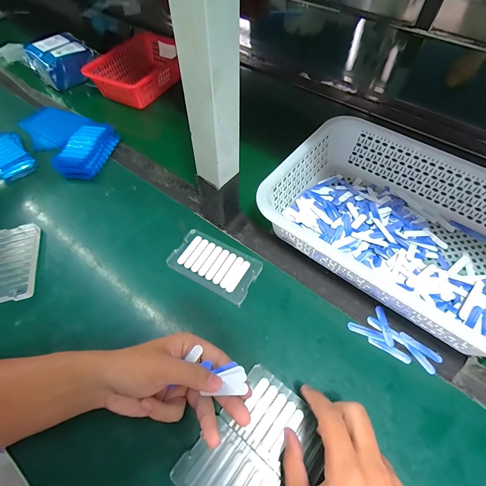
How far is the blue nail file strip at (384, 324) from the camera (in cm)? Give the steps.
Endpoints: (376, 306), (392, 347)
Actual span ~ 5.5 cm
Apparent span = sqrt((392 - 376)**2 + (347 - 306)**2) = 44 px
Focal length ~ 280 px
Depth = focal length * actual span / apparent span = 280 * 5.5 / 44 = 35.0 cm
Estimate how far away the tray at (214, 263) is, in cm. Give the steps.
Endpoints: (173, 250), (247, 293)
Actual span ~ 12.2 cm
Apparent span = sqrt((247 - 173)**2 + (293 - 250)**2) = 86 px
Depth = focal length * actual span / apparent span = 280 * 12.2 / 86 = 39.7 cm
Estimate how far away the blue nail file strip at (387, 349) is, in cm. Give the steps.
Endpoints: (368, 337), (411, 362)
Actual span ~ 6.0 cm
Apparent span = sqrt((411 - 368)**2 + (362 - 337)**2) = 50 px
Depth = focal length * actual span / apparent span = 280 * 6.0 / 50 = 33.6 cm
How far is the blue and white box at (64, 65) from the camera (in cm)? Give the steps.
Endpoints: (34, 70), (92, 50)
Actual span ~ 14.5 cm
Apparent span = sqrt((92 - 34)**2 + (70 - 50)**2) = 61 px
Depth = focal length * actual span / apparent span = 280 * 14.5 / 61 = 66.6 cm
